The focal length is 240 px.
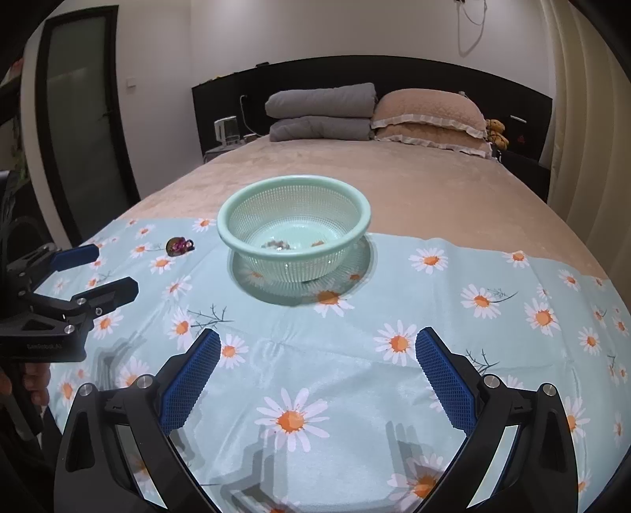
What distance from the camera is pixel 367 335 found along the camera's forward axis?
243 mm

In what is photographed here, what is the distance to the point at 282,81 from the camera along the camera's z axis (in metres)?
1.417

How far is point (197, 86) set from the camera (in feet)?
5.248

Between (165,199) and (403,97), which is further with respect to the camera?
(403,97)

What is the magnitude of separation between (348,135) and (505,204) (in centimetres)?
92.8

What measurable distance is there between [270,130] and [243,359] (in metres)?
1.390

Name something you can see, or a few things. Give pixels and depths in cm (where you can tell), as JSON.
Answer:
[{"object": "daisy-print cloth", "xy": [394, 284], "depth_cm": 29.6}, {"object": "mint green mesh basket", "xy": [229, 237]}, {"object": "dark chain", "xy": [276, 245]}]

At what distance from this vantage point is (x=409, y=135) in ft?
3.656

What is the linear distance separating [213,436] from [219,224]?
241 mm

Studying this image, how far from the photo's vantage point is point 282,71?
137.3 centimetres

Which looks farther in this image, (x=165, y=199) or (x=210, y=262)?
(x=165, y=199)

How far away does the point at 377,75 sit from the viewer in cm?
121.0

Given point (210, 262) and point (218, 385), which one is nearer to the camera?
point (218, 385)

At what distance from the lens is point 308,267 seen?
0.277m

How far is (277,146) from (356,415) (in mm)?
1208

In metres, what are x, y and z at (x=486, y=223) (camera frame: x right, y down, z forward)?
(0.355, -0.080, 0.406)

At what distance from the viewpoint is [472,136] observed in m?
0.941

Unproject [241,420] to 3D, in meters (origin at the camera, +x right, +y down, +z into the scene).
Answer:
(-0.065, 0.140, 0.176)
